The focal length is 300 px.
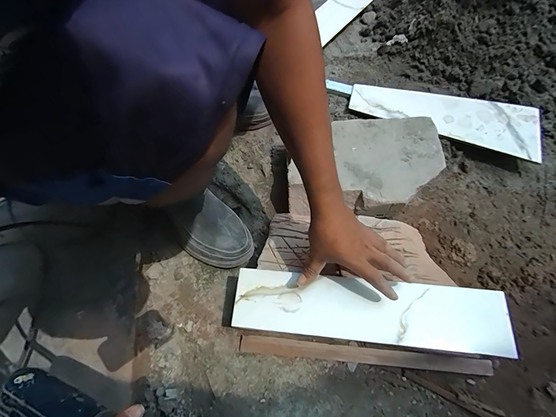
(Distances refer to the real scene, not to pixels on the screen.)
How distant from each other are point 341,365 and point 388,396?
8.1 cm

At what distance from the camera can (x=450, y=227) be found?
58.0cm

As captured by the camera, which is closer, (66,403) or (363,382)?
(66,403)

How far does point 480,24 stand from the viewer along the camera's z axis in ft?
2.484

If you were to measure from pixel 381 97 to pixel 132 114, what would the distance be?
25.77 inches

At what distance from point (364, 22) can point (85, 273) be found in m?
0.947

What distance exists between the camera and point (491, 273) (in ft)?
1.766

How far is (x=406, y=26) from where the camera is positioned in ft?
2.607

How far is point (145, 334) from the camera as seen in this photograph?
49.9 cm

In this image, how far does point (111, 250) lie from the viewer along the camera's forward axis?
520 mm

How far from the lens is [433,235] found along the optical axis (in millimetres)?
574

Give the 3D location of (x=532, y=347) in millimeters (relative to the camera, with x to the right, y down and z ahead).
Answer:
(419, 229, 487)

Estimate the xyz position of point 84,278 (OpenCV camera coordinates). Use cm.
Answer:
(-34.1, 12.3, 52.0)

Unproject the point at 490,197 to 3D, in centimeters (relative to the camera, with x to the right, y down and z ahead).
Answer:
(43.6, -2.3, 60.7)

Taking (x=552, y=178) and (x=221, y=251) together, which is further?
(x=552, y=178)

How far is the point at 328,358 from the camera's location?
481 mm

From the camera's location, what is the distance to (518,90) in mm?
712

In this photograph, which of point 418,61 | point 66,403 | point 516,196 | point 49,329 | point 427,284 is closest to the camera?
point 66,403

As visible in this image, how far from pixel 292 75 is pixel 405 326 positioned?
1.216 feet

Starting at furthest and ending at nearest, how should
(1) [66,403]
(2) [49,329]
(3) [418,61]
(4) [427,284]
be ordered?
(3) [418,61], (2) [49,329], (4) [427,284], (1) [66,403]

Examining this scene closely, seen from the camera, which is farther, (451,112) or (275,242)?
(451,112)

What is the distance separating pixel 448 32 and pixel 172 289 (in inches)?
34.26

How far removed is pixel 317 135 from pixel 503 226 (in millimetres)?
481
